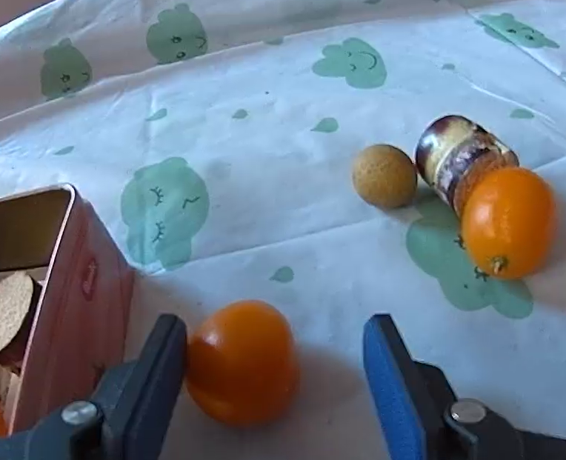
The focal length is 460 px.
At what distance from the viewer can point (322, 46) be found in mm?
289

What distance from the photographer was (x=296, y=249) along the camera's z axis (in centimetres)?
17.4

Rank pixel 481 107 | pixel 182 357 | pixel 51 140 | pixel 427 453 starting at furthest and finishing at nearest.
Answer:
pixel 51 140 → pixel 481 107 → pixel 182 357 → pixel 427 453

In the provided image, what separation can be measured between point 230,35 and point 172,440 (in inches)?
10.74

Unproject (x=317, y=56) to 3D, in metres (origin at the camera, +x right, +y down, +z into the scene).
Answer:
(0.023, -0.112, 0.279)

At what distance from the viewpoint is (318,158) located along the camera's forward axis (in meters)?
0.208

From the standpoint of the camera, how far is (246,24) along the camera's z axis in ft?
1.000

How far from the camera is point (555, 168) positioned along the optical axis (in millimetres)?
175

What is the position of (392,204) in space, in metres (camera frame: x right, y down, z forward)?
(0.043, -0.010, 0.176)

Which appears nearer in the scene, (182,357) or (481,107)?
(182,357)

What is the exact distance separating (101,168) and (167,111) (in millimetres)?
56

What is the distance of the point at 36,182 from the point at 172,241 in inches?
4.42

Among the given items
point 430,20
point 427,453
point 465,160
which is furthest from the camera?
point 430,20

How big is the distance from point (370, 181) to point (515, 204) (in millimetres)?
59

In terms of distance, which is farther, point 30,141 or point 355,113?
point 30,141

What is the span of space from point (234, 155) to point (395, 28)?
0.544ft

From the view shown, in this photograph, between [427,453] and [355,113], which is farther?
[355,113]

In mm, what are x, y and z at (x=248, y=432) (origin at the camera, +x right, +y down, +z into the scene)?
(-10, 62, 129)

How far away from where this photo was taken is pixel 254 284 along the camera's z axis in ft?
0.544

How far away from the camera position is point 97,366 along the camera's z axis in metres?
0.135

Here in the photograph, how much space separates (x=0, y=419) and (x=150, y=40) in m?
0.273

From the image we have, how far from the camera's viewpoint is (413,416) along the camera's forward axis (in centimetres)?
7.6

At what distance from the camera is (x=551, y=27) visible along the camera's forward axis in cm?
26.8
